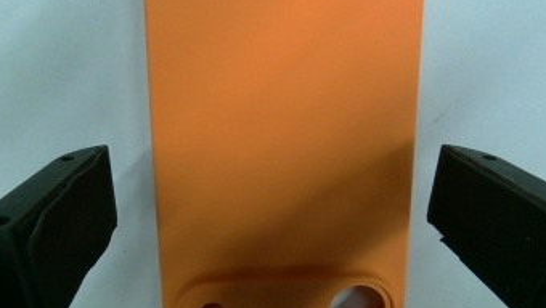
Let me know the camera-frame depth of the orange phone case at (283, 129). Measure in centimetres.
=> approx. 9 cm
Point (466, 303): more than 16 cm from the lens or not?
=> no
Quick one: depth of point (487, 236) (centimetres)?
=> approx. 8 cm
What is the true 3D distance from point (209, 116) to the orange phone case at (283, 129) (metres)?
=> approx. 0.02 m
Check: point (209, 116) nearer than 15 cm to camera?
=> yes
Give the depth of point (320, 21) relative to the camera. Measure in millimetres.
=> approx. 82 mm
